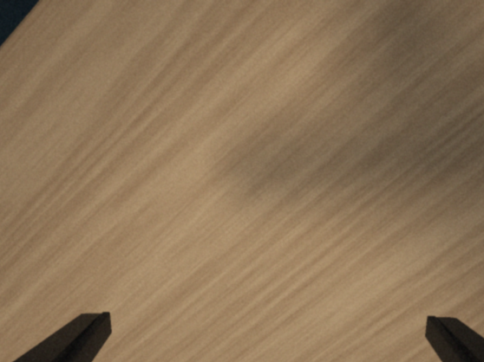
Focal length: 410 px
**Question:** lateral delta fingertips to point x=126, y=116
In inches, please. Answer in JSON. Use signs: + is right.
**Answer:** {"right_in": -3.0}

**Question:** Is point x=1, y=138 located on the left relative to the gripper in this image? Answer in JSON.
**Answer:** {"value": true}

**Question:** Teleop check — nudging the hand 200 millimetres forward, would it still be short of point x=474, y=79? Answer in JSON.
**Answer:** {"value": false}

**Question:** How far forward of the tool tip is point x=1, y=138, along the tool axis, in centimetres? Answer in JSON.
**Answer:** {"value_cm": 12.2}

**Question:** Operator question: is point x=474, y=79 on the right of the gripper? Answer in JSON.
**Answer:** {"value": true}

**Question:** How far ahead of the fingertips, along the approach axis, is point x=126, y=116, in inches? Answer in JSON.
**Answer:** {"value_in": 4.8}

